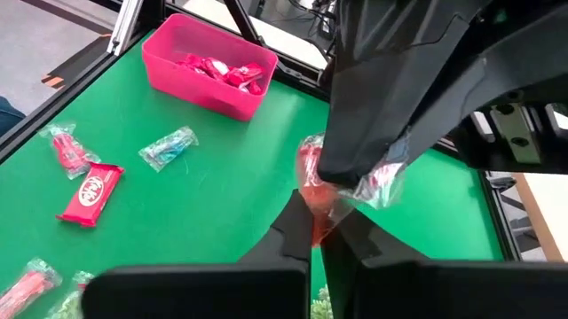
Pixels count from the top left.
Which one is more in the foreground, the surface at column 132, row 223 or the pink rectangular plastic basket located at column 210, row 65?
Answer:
The surface at column 132, row 223
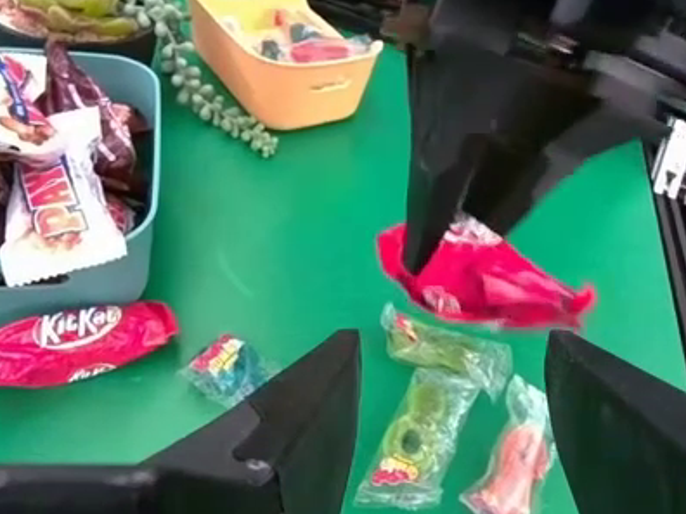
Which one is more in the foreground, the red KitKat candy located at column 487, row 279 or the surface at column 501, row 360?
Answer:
The red KitKat candy located at column 487, row 279
